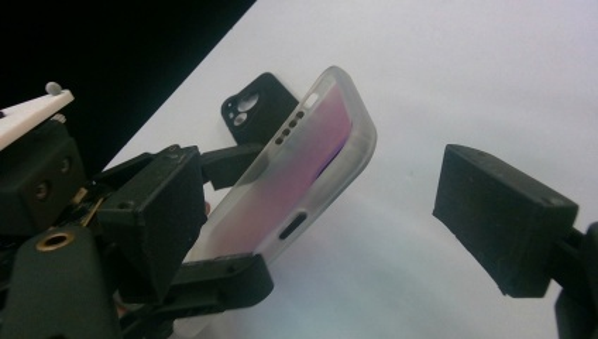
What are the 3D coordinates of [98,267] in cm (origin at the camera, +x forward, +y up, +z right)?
(5.7, -1.8, -3.8)

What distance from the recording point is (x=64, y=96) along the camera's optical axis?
0.468 ft

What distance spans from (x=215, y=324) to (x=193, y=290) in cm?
14.0

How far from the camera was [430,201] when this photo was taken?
0.668ft

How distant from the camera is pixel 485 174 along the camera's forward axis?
79 mm

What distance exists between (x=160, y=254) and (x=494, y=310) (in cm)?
16.7

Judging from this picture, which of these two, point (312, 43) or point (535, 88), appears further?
point (312, 43)

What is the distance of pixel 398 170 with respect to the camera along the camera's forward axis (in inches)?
8.94

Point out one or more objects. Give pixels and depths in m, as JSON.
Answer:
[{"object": "black phone case", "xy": [257, 106], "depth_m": 0.338}]

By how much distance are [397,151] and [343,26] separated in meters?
0.20

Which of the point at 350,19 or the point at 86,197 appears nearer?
the point at 86,197

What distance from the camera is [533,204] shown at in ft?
0.21

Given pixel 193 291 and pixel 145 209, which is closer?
pixel 145 209

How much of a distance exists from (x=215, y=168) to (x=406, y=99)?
0.17 m

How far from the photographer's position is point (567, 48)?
215 mm

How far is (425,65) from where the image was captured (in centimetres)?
27.0

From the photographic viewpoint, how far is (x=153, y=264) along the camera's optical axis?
6.8cm

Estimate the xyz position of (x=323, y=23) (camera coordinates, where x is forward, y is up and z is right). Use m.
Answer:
(0.387, 0.185, 0.032)
